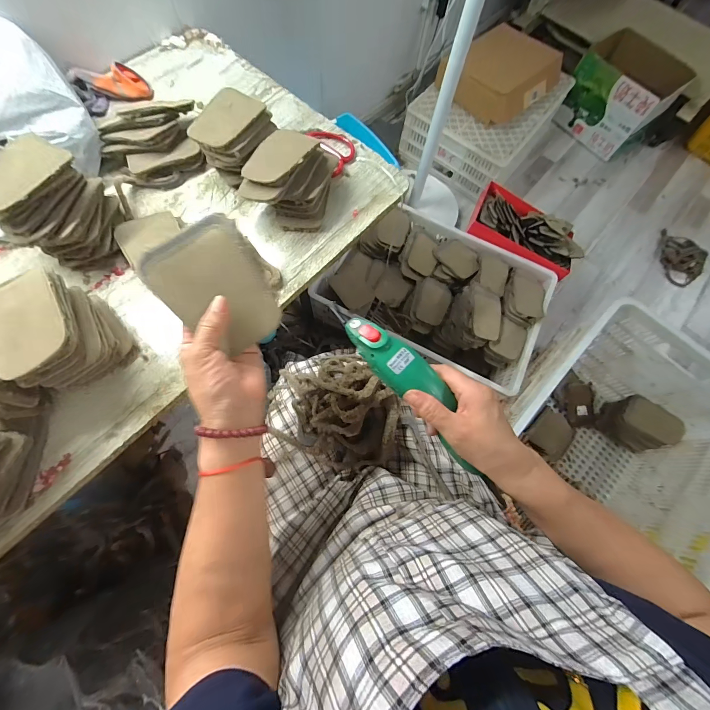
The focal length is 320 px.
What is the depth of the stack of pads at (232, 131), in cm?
52.4
